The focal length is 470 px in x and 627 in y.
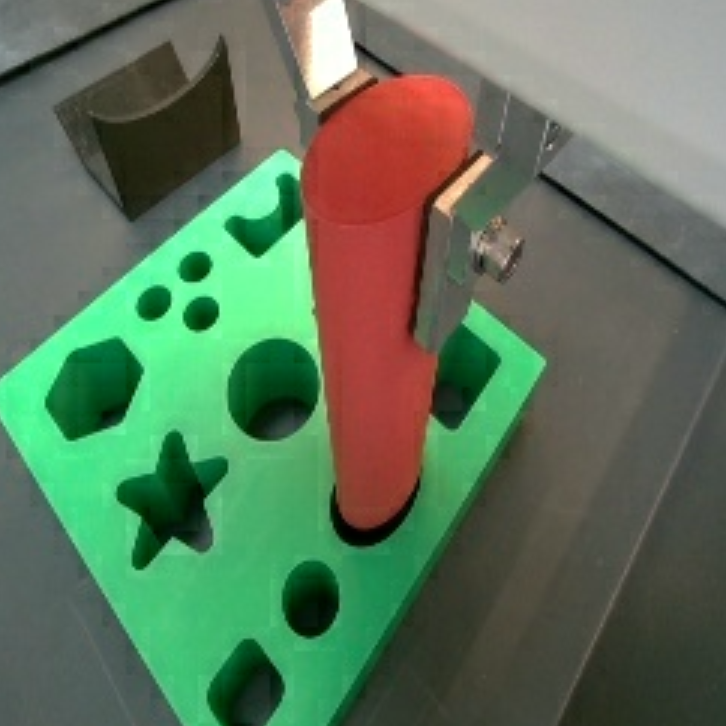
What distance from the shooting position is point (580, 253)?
390mm

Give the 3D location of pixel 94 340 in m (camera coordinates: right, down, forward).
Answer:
(-0.161, -0.010, 0.277)

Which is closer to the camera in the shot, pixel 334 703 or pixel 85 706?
pixel 334 703

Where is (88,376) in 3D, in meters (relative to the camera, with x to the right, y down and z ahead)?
(-0.170, 0.006, 0.286)

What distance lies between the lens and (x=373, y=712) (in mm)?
239

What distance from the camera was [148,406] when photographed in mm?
258

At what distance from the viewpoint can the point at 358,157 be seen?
0.12m

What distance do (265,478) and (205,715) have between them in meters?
0.08

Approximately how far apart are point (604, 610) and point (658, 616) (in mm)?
42

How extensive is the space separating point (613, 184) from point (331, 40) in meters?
0.36

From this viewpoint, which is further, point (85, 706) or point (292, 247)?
point (292, 247)

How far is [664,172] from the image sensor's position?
69 millimetres

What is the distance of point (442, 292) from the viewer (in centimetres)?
12.6

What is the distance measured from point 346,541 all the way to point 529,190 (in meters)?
0.30

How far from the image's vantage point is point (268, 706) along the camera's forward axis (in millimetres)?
239

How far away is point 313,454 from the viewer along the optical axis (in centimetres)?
24.8

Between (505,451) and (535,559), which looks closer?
(535,559)

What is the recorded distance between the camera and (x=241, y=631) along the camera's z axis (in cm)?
20.8

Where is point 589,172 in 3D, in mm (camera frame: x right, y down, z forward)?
(198, -125, 411)

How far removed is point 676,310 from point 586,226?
87 mm

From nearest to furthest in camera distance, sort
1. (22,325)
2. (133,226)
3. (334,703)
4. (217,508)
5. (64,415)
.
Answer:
(334,703) < (217,508) < (64,415) < (22,325) < (133,226)

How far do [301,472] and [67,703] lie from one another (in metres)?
0.15

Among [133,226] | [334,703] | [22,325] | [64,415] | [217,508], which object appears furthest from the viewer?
[133,226]
